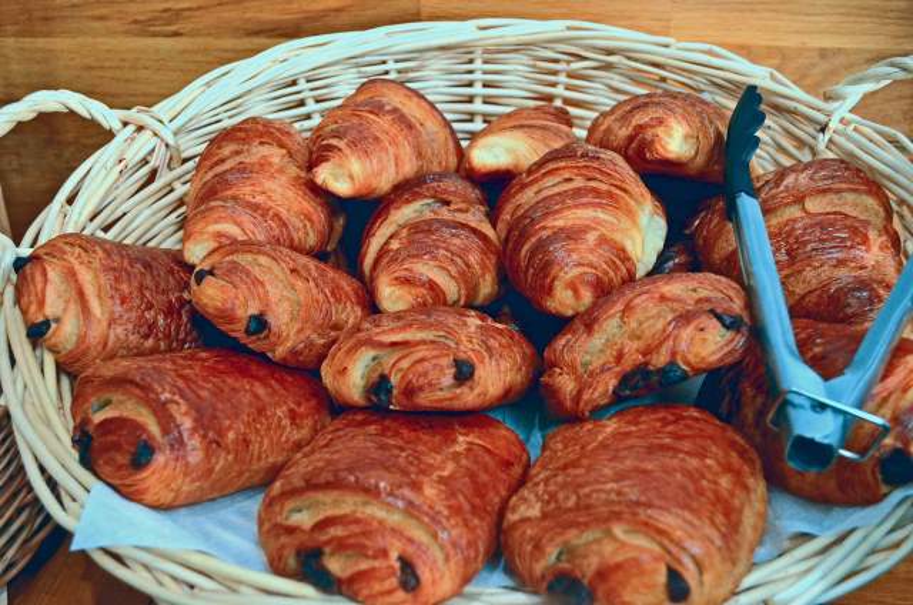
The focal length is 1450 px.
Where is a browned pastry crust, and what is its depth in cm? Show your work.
Location: (193, 424)
Endpoints: (73, 433), (327, 413)
Span in pixels = √((327 - 73)² + (433 - 413)²) = 255 px
Physical span ≈ 12.8 cm
Distance from the camera = focal length · physical span / span in pixels = 1450 · 12.8 / 255 = 72.8 cm
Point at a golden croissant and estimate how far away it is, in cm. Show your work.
Location: (431, 246)
Endpoints: (368, 287), (487, 211)
Span in pixels = √((487 - 368)² + (287 - 211)²) = 141 px
Physical span ≈ 7.8 cm
Distance from the camera = focal length · physical span / span in pixels = 1450 · 7.8 / 141 = 80.2 cm
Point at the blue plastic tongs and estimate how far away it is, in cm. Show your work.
Location: (789, 374)
Endpoints: (732, 114), (852, 460)
Span in pixels = √((852 - 732)² + (460 - 114)²) = 366 px
Physical span ≈ 16.7 cm
Distance from the camera = focal length · physical span / span in pixels = 1450 · 16.7 / 366 = 66.2 cm
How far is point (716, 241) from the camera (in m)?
0.801
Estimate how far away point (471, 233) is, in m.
0.813
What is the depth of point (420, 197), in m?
0.831
